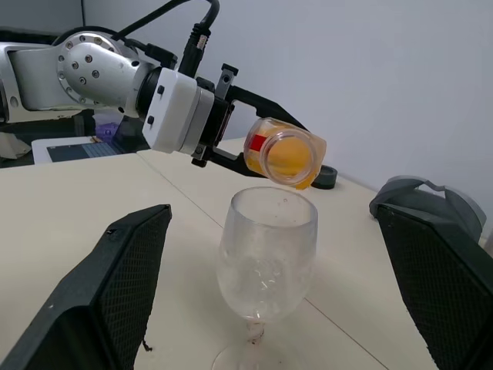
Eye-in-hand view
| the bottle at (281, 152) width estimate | 41 mm |
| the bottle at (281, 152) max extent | 58 mm |
